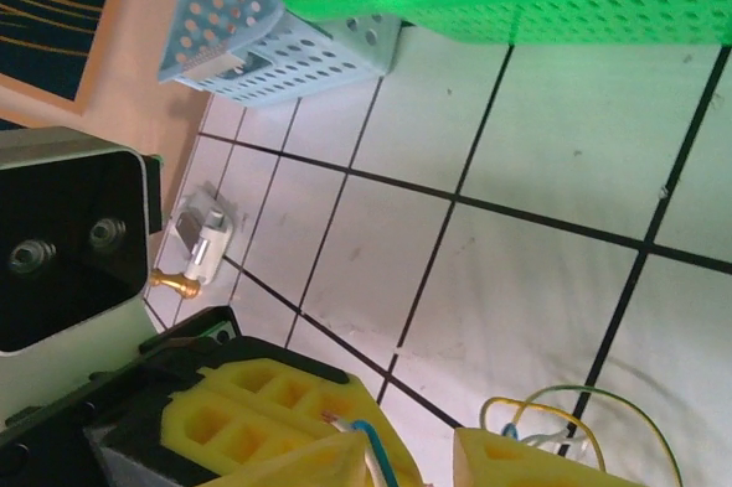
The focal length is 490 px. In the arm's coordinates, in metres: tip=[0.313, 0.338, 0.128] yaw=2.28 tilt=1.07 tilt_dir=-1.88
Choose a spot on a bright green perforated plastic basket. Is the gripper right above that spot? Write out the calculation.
Bright green perforated plastic basket: at (467, 19)
Where the gripper would land: (634, 457)
Gap right in the picture ~ -0.016 m
Gap up in the picture ~ 0.175 m
Picture right, in the arm's axes = (cos(yaw), sin(yaw)) = (cos(2.28), sin(2.28)) = (-0.651, 0.759)
Picture up, in the arm's axes = (-sin(yaw), cos(yaw)) = (-0.759, -0.651)
Move = gap right * picture right + gap up * picture up = -0.016 * (-0.651, 0.759) + 0.175 * (-0.759, -0.651) = (-0.122, -0.126) m
Goal = tip + move = (0.313, 0.338) + (-0.122, -0.126) = (0.191, 0.212) m
Length of the move = sqrt((-0.122)**2 + (-0.126)**2) = 0.175 m
Lined up (within 0.02 m)? 0.175 >= 0.02, so no
